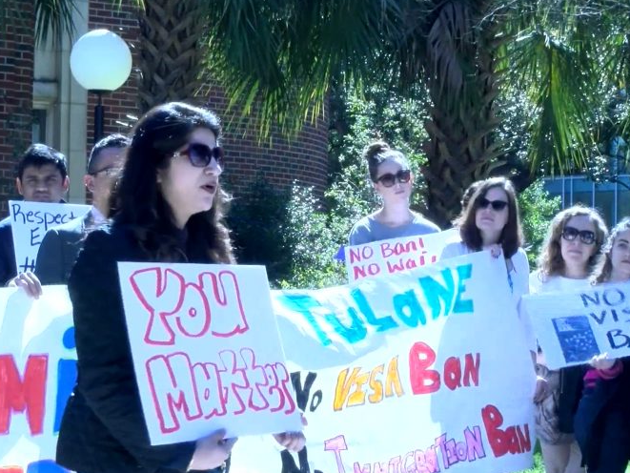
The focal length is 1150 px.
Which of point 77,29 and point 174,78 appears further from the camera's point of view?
point 77,29

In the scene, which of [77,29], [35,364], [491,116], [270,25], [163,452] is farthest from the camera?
[77,29]

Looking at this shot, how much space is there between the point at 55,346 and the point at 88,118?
8480mm

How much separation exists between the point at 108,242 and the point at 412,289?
111 inches

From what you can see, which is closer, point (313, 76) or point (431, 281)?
point (431, 281)

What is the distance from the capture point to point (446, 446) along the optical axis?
526 centimetres

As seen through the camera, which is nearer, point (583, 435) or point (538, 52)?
point (583, 435)

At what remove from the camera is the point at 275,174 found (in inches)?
588

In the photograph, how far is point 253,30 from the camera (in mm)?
7475

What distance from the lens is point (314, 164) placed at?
16.0m

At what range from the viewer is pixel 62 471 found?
14.9 feet

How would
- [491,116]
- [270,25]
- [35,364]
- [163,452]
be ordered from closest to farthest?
[163,452], [35,364], [270,25], [491,116]

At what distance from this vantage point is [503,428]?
5.38m

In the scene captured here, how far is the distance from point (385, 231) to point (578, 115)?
12.0 feet

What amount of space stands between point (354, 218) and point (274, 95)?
899 centimetres

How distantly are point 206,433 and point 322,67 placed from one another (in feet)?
17.9

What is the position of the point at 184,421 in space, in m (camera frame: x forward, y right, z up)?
(2.72, -0.31, -0.44)

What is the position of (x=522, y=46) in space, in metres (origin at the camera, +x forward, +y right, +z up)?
(9.05, 1.63, 1.49)

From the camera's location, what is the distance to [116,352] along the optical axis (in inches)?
106

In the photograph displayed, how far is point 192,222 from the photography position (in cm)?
301

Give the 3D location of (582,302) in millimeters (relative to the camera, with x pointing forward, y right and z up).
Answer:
(5115, 1187, -293)

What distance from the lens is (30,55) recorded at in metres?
11.9

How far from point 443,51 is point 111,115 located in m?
5.22
